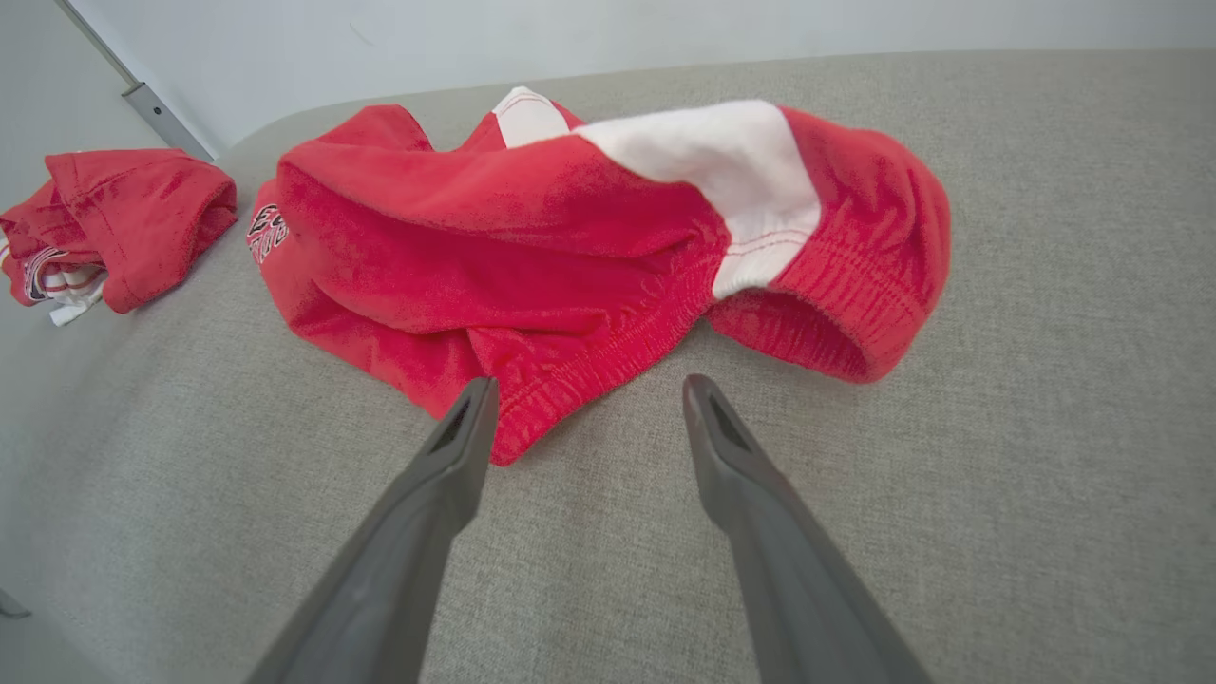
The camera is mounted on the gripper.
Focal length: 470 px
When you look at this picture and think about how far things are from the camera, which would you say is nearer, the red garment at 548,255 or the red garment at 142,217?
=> the red garment at 548,255
